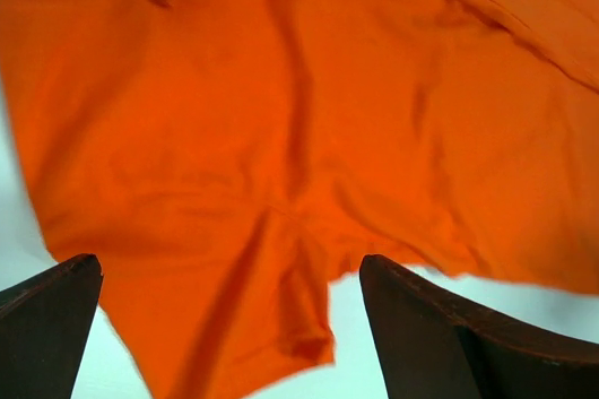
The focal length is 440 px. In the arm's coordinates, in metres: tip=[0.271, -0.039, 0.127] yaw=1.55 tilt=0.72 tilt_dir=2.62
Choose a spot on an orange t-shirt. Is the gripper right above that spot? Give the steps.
Orange t-shirt: pixel (246, 114)
Going straight down, the gripper lands at: (156, 190)
Gap right in the picture: about 0.056 m
Gap up in the picture: about 0.042 m
Picture right, in the arm's axes = (cos(yaw), sin(yaw)) = (cos(1.55), sin(1.55)) = (0.021, 1.000)
Picture up, in the arm's axes = (-sin(yaw), cos(yaw)) = (-1.000, 0.021)
Move = gap right * picture right + gap up * picture up = 0.056 * (0.021, 1.000) + 0.042 * (-1.000, 0.021) = (-0.041, 0.057) m
Target = tip + move = (0.271, -0.039) + (-0.041, 0.057) = (0.230, 0.018) m
Distance to move = sqrt((-0.041)^2 + 0.057^2) = 0.070 m
Lined up (within 0.02 m)? 0.070 >= 0.02, so no
